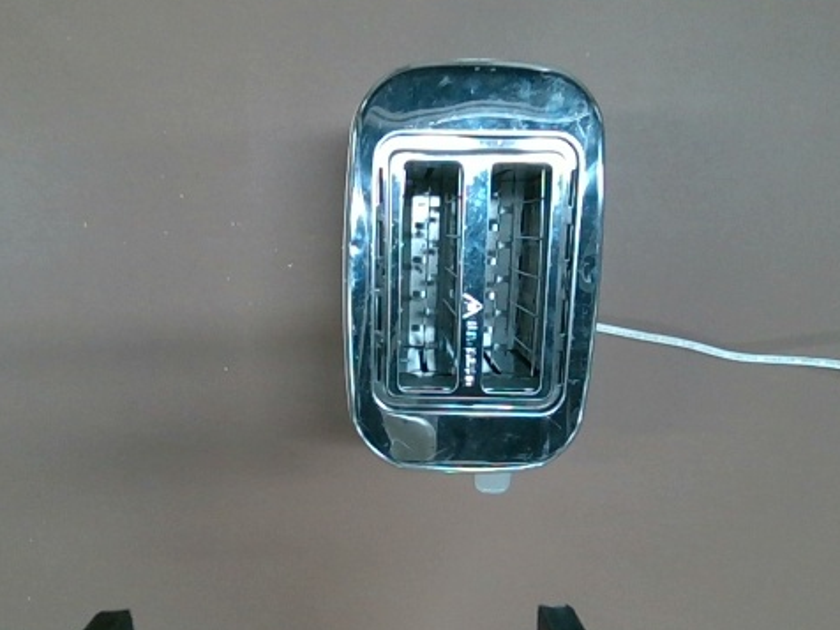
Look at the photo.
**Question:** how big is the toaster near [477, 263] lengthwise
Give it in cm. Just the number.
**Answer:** 24.4

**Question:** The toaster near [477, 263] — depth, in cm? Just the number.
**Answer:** 41.3

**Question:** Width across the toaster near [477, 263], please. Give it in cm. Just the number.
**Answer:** 15.3

